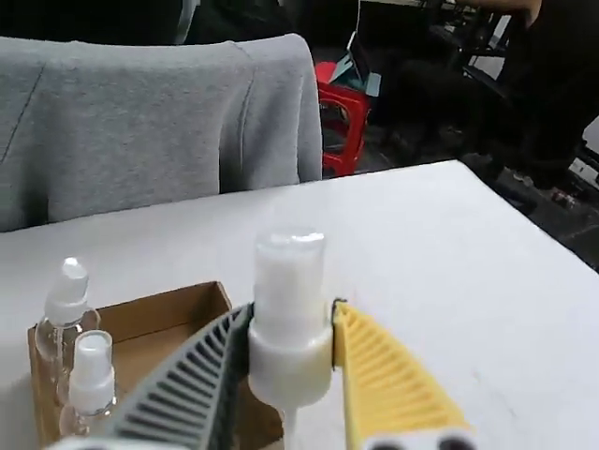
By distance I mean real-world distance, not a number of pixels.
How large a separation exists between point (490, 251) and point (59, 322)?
1.702 feet

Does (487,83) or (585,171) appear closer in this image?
(487,83)

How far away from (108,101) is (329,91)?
1304 millimetres

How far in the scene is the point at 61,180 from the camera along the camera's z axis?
452 mm

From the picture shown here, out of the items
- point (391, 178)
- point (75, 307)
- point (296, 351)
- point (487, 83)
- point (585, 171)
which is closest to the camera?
point (296, 351)

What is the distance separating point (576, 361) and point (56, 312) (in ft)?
1.678

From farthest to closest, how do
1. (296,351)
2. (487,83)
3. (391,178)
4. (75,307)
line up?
(487,83) → (391,178) → (75,307) → (296,351)

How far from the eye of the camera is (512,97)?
1.473 m

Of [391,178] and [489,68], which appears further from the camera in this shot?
[489,68]

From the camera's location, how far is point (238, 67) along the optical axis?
1.507ft

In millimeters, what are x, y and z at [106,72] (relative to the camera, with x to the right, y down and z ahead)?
(-179, -141, 391)

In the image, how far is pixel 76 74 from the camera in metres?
0.382

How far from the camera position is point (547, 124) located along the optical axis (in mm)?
1435

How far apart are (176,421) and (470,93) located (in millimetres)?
1690

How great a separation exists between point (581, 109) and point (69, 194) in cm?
152.8

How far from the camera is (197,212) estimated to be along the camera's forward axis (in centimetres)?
52.5

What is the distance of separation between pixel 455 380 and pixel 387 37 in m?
1.792

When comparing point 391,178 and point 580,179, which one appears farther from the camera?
point 580,179

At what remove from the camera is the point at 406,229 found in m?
0.580

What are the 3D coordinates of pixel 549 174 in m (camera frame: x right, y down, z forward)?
(0.920, -0.188, 1.563)

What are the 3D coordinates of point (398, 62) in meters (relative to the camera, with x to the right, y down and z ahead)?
(0.398, -0.663, 1.721)

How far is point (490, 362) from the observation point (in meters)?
0.445

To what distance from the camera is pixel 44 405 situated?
0.288m
